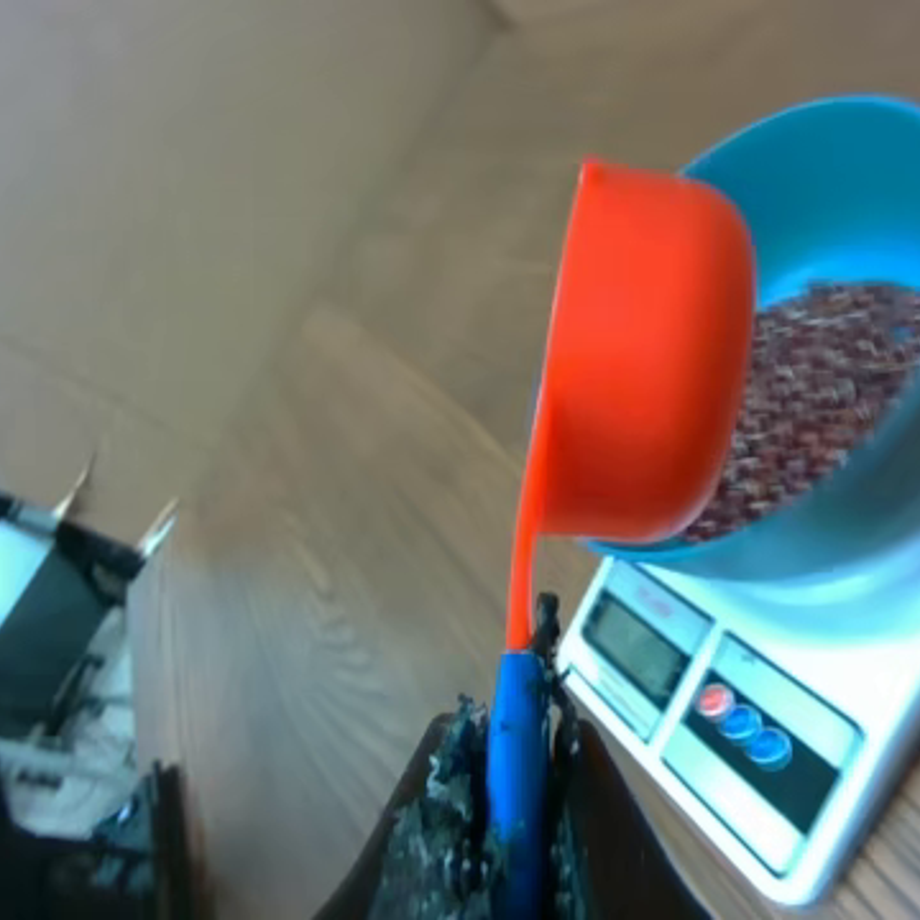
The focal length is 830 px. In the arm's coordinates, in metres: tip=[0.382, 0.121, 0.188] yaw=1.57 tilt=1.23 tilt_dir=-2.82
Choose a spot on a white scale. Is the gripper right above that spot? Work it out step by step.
White scale: at (770, 686)
Going straight down, the gripper lands: right of the image
Gap right in the image: about -0.060 m
Gap up in the image: about 0.086 m
Image right, in the arm's axes = (cos(yaw), sin(yaw)) = (cos(1.57), sin(1.57)) = (0.001, 1.000)
Image up, in the arm's axes = (-sin(yaw), cos(yaw)) = (-1.000, 0.001)
Move = gap right * image right + gap up * image up = -0.060 * (0.001, 1.000) + 0.086 * (-1.000, 0.001) = (-0.086, -0.060) m
Target = tip + move = (0.382, 0.121) + (-0.086, -0.060) = (0.296, 0.061) m
Distance to move = sqrt((-0.086)^2 + (-0.060)^2) = 0.105 m
Lined up (within 0.02 m)? 0.105 >= 0.02, so no
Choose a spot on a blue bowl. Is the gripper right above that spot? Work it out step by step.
Blue bowl: at (849, 180)
Going straight down, the gripper lands: right of the image
Gap right in the image: about 0.033 m (measured in the arm's xy plane; from this camera angle, the point appears left of the landing spot)
Gap up in the image: about 0.226 m
Image right, in the arm's axes = (cos(yaw), sin(yaw)) = (cos(1.57), sin(1.57)) = (0.001, 1.000)
Image up, in the arm's axes = (-sin(yaw), cos(yaw)) = (-1.000, 0.001)
Move = gap right * image right + gap up * image up = 0.033 * (0.001, 1.000) + 0.226 * (-1.000, 0.001) = (-0.226, 0.033) m
Target = tip + move = (0.382, 0.121) + (-0.226, 0.033) = (0.156, 0.154) m
Distance to move = sqrt((-0.226)^2 + 0.033^2) = 0.228 m
Lined up (within 0.02 m)? 0.228 >= 0.02, so no
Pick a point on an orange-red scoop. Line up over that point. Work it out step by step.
Orange-red scoop: at (663, 382)
Going straight down, the gripper lands: right of the image
Gap right in the image: about 0.017 m (measured in the arm's xy plane; from this camera angle, the point appears left of the landing spot)
Gap up in the image: about 0.056 m
Image right, in the arm's axes = (cos(yaw), sin(yaw)) = (cos(1.57), sin(1.57)) = (0.001, 1.000)
Image up, in the arm's axes = (-sin(yaw), cos(yaw)) = (-1.000, 0.001)
Move = gap right * image right + gap up * image up = 0.017 * (0.001, 1.000) + 0.056 * (-1.000, 0.001) = (-0.056, 0.017) m
Target = tip + move = (0.382, 0.121) + (-0.056, 0.017) = (0.326, 0.138) m
Distance to move = sqrt((-0.056)^2 + 0.017^2) = 0.059 m
Lined up already (within 0.02 m)? 0.059 >= 0.02, so no
